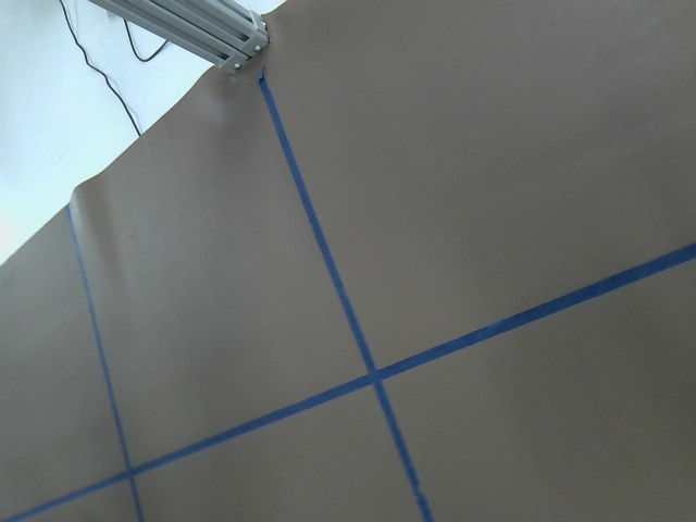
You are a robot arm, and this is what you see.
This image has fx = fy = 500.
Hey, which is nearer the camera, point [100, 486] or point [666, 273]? point [666, 273]
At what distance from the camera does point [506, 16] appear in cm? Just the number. 41.9
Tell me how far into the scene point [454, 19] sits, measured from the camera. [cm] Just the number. 44.3
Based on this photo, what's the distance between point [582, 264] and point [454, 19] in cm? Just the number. 24.0
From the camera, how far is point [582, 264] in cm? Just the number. 38.1
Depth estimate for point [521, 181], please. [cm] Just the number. 40.7
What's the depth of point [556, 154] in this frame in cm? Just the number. 39.4
